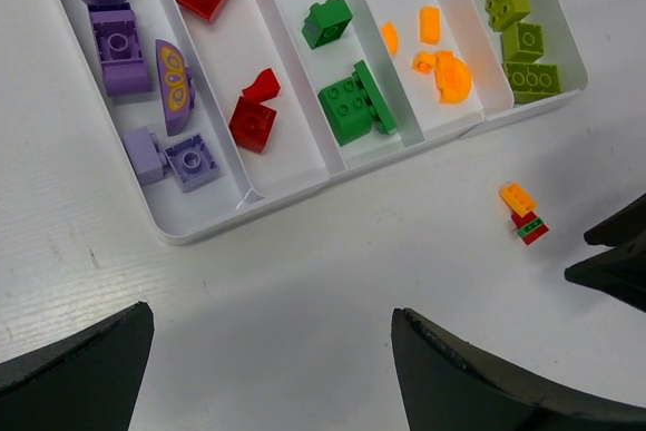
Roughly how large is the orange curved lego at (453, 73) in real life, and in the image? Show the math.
Real size ≈ 4.7 cm
Edge pixels: (453, 56), (453, 103)
Size in the image = 103 − 56 = 47 px
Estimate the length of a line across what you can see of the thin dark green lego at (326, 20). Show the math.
Real size ≈ 4.3 cm
Edge pixels: (302, 30), (350, 12)
Size in the image = √((350 − 302)² + (30 − 12)²) = 51 px
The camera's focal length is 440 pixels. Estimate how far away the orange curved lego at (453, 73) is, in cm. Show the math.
Distance from the camera = focal length × real size ÷ size in the image = 440 × 4.7 ÷ 47 = 44.0 cm
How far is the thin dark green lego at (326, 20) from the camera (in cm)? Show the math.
Distance from the camera = focal length × real size ÷ size in the image = 440 × 4.3 ÷ 51 = 37.1 cm
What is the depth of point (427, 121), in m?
0.410
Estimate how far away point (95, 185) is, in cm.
33.2
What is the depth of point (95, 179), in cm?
33.3
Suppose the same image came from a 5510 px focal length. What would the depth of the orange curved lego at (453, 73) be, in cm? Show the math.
Distance from the camera = focal length × real size ÷ size in the image = 5510 × 4.7 ÷ 47 = 551.0 cm
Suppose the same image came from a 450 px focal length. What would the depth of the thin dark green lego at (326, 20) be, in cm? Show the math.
Distance from the camera = focal length × real size ÷ size in the image = 450 × 4.3 ÷ 51 = 37.9 cm
